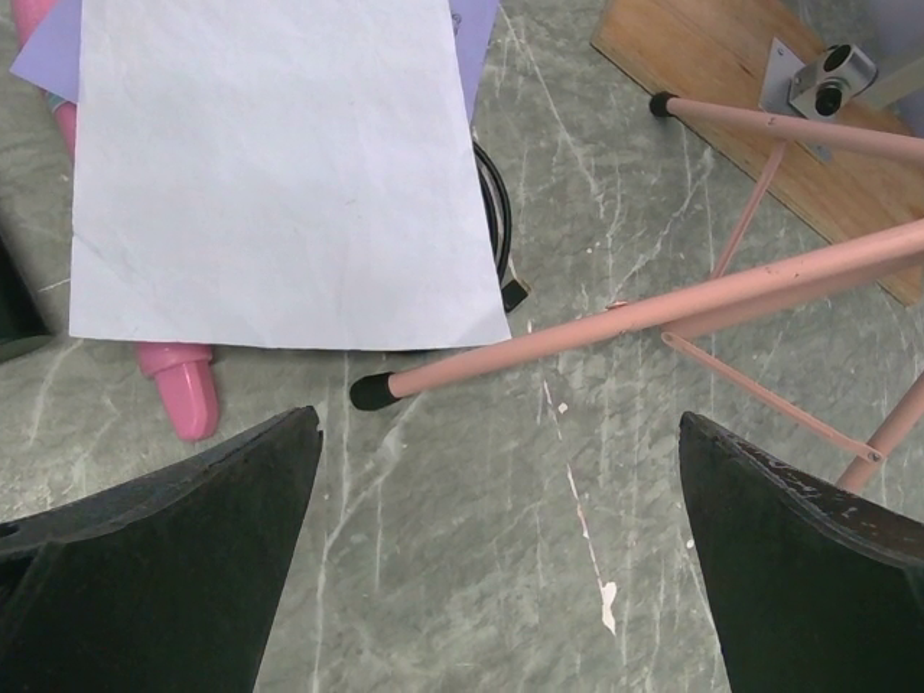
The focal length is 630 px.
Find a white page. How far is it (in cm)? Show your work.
Pixel: (277, 205)
Edge pixels: (75, 175), (475, 175)
Span in the image = 475 - 75 = 400 px
Real span ~ 20.8 cm
Depth = focal length * real span / span in the image = 630 * 20.8 / 400 = 32.8 cm
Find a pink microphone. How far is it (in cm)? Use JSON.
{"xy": [176, 367], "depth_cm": 29.3}
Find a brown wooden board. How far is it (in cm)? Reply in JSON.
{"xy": [686, 44], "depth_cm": 55.3}
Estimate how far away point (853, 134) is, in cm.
33.6
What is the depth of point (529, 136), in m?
0.460
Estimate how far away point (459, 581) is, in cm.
36.5
